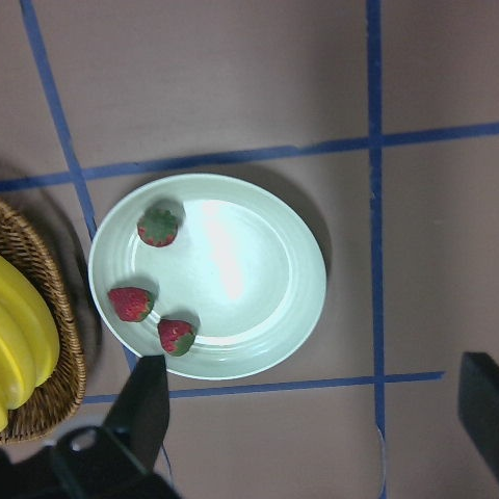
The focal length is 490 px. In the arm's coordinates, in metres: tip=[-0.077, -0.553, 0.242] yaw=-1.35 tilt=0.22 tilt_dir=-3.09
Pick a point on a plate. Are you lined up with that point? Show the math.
Plate: at (240, 274)
Where the gripper would land: (309, 169)
Offset right in the image ≈ -0.058 m
Offset up in the image ≈ -0.091 m
Image right, in the arm's axes = (cos(yaw), sin(yaw)) = (cos(-1.35), sin(-1.35)) = (0.219, -0.976)
Image up, in the arm's axes = (-sin(yaw), cos(yaw)) = (0.976, 0.219)
Move = offset right * image right + offset up * image up = -0.058 * (0.219, -0.976) + (-0.091) * (0.976, 0.219) = (-0.102, 0.037) m
Target = tip + move = (-0.077, -0.553) + (-0.102, 0.037) = (-0.179, -0.516) m
Distance to move = sqrt((-0.102)^2 + 0.037^2) = 0.109 m
Lined up (within 0.02 m)? 0.109 >= 0.02, so no
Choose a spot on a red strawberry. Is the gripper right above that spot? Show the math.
Red strawberry: at (131, 301)
Where the gripper would land: (309, 169)
Offset right in the image ≈ -0.149 m
Offset up in the image ≈ -0.106 m
Image right, in the arm's axes = (cos(yaw), sin(yaw)) = (cos(-1.35), sin(-1.35)) = (0.219, -0.976)
Image up, in the arm's axes = (-sin(yaw), cos(yaw)) = (0.976, 0.219)
Move = offset right * image right + offset up * image up = -0.149 * (0.219, -0.976) + (-0.106) * (0.976, 0.219) = (-0.136, 0.122) m
Target = tip + move = (-0.077, -0.553) + (-0.136, 0.122) = (-0.213, -0.431) m
Distance to move = sqrt((-0.136)^2 + 0.122^2) = 0.183 m
Lined up (within 0.02 m)? 0.183 >= 0.02, so no
